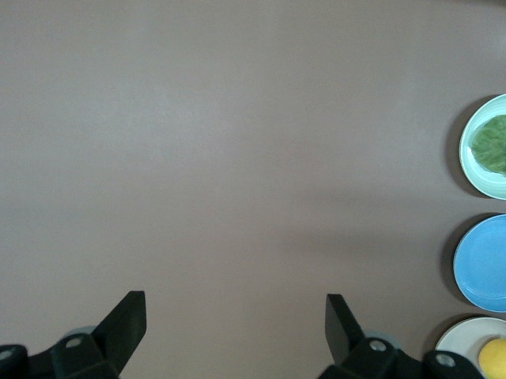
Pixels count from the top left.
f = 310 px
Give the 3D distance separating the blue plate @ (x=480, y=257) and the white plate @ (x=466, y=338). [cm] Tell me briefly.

Estimated: 17.0 centimeters.

